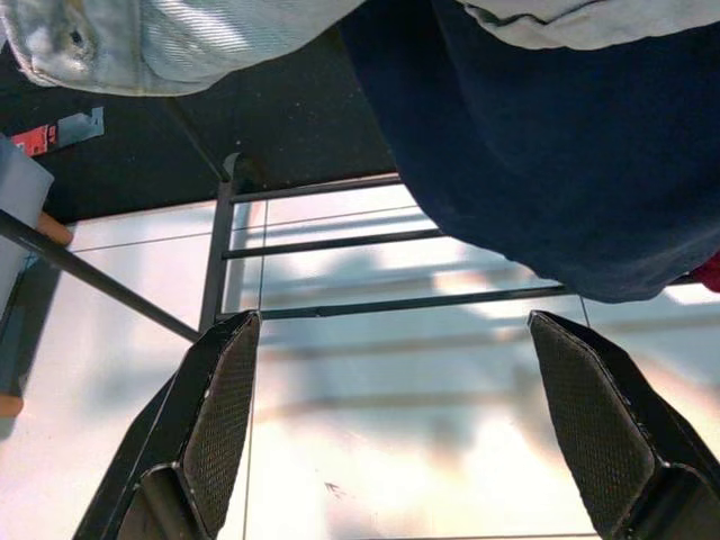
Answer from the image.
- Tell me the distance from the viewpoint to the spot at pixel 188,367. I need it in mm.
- 82 mm
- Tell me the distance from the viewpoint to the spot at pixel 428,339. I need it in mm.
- 702 mm
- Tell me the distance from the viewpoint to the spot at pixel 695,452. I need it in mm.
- 66 mm
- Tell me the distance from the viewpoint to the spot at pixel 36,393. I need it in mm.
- 774 mm
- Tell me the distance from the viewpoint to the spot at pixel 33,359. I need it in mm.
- 813 mm
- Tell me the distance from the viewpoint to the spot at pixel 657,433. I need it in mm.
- 69 mm
